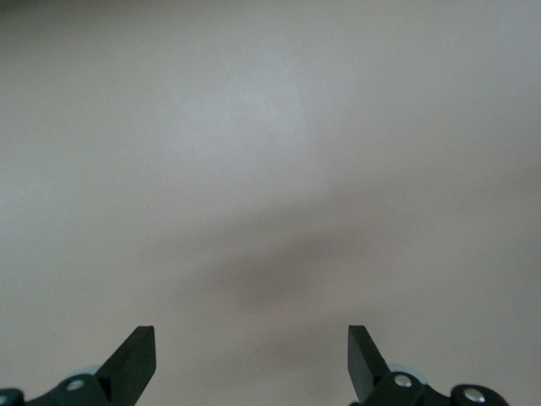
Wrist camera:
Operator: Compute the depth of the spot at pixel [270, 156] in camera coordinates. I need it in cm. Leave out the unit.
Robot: 51.2
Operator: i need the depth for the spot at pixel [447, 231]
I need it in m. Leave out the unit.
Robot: 0.537
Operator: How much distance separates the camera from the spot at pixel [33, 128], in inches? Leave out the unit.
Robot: 19.5
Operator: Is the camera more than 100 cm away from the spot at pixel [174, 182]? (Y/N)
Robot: N.
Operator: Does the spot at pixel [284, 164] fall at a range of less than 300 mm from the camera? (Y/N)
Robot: N.
